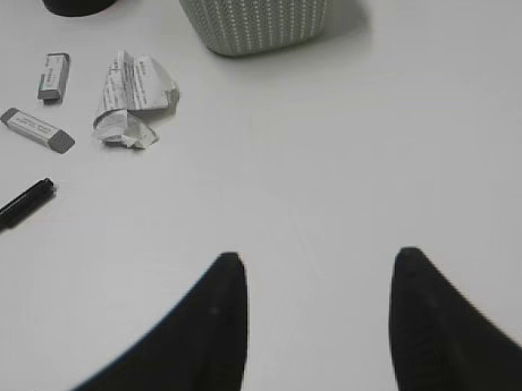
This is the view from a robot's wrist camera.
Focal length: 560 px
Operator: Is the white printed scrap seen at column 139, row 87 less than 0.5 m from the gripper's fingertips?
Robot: yes
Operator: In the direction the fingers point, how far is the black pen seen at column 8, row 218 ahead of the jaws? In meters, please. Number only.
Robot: 0.254
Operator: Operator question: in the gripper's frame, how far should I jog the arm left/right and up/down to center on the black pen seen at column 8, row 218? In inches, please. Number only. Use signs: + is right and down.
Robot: -8.5, 4.6
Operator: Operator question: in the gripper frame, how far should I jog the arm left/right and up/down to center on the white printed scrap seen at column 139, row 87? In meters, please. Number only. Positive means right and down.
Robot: -0.140, 0.047
